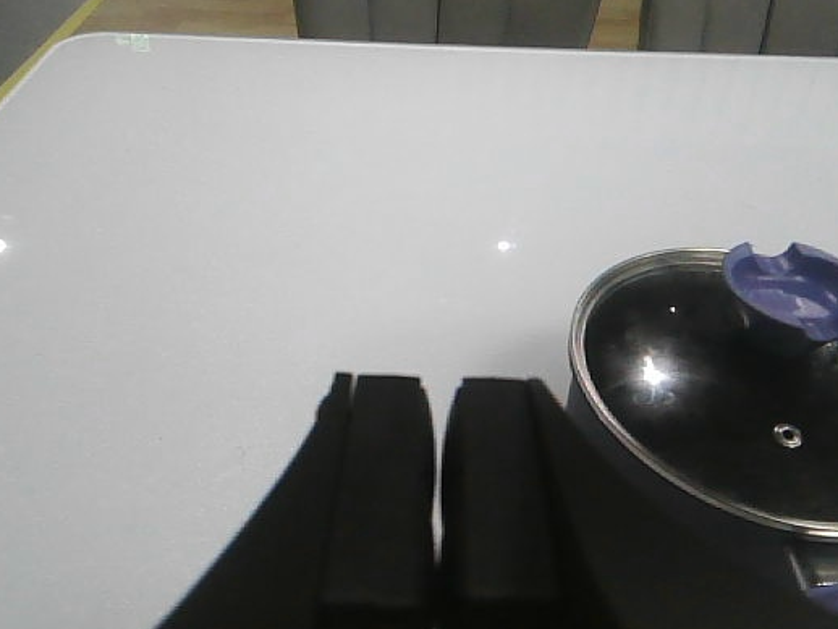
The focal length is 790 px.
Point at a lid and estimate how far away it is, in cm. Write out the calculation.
Location: (808, 430)
Edges: (767, 257), (767, 524)
Apparent size = 524 − 257 = 267 px
Real size ≈ 11.3 cm
Depth = focal length × real size ÷ apparent size = 790 × 11.3 ÷ 267 = 33.4 cm
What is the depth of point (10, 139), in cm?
64.0
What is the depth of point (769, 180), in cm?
65.7
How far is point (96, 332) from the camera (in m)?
0.474
